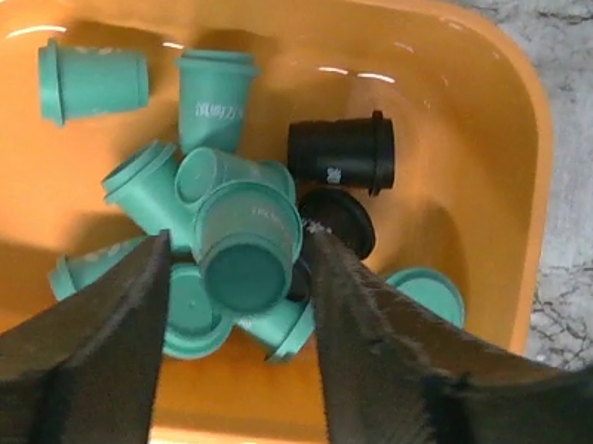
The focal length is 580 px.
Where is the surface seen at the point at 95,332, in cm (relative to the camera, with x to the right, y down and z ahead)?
(-3.0, 1.6, 8.5)

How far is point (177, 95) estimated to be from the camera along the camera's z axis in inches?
9.90

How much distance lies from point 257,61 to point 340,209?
7.6 cm

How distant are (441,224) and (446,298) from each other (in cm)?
4.6

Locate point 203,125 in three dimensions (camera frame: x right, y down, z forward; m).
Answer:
(-0.037, -0.039, 0.231)

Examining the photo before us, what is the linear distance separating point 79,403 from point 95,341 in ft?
0.033

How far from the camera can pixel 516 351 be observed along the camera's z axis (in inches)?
8.49

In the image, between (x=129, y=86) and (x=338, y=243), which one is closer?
(x=338, y=243)

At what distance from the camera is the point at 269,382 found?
244 millimetres

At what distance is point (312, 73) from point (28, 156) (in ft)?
0.428

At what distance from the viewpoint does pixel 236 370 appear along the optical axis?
250 millimetres

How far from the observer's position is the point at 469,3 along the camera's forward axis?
0.271 metres

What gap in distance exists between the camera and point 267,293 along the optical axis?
0.536ft

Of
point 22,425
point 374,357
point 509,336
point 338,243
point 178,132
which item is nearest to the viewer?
point 22,425

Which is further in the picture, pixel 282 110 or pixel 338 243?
pixel 282 110

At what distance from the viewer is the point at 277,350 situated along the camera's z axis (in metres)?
0.232

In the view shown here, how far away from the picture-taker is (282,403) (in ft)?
0.752

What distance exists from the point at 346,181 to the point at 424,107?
0.184 ft

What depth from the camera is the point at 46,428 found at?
62 mm

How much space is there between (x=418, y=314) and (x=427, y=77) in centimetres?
18.1

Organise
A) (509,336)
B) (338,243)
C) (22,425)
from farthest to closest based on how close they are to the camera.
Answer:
(509,336) > (338,243) > (22,425)

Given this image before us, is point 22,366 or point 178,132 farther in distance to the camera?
point 178,132

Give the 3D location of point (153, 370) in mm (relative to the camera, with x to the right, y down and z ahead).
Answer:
(-31, 33, 128)
